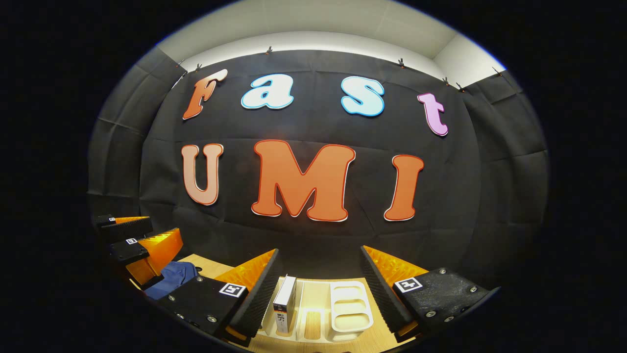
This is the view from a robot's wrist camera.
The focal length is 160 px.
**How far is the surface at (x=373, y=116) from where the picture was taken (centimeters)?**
56.0

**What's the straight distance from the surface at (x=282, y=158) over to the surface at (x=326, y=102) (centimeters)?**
31.3

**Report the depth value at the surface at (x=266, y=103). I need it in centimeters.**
56.7

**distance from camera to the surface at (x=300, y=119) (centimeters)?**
56.4

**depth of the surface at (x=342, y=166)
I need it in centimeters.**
55.7

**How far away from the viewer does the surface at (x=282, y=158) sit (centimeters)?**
55.7

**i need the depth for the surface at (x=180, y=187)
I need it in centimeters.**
57.4

